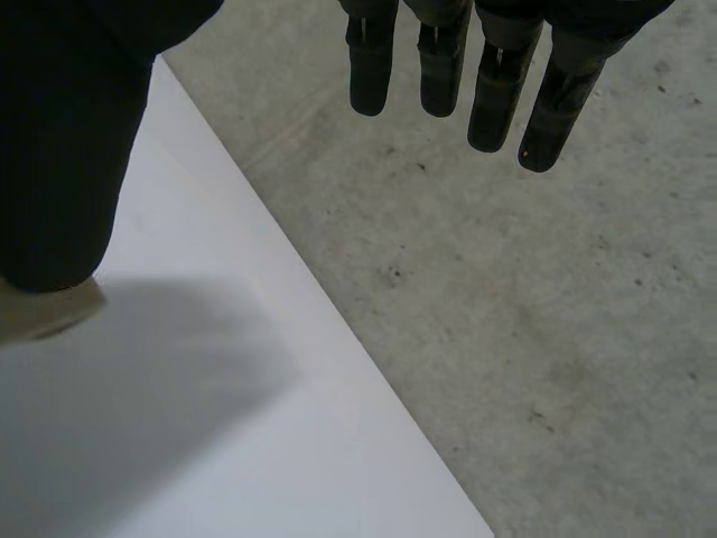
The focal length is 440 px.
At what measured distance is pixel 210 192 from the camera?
0.389 meters

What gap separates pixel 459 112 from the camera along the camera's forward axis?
0.467 m

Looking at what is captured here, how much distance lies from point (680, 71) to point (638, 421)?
1.111ft

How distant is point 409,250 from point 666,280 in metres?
0.248

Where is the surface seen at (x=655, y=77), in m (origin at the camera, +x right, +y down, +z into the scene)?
(0.291, -0.181, 0.422)

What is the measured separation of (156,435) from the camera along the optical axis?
0.168 m

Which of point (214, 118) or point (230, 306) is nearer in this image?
point (230, 306)

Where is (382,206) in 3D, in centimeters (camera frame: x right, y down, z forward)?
(3.1, -6.4, 48.6)

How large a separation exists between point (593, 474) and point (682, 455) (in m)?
0.081

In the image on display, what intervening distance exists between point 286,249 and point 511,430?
0.984ft

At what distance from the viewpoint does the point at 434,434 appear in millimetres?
468

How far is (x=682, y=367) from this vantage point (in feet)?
1.356

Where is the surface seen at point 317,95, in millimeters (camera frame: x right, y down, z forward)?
(-42, -194, 505)

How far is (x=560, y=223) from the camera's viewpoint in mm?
441

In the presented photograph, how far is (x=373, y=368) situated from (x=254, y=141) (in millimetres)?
296

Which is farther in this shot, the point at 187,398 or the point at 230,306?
the point at 230,306

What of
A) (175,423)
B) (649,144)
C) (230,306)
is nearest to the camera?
(175,423)

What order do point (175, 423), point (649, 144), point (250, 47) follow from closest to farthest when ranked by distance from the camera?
point (175, 423) → point (649, 144) → point (250, 47)

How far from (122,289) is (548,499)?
44.6 cm

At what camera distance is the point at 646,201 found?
42.3 centimetres

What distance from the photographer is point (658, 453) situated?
1.370ft

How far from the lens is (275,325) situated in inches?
12.85
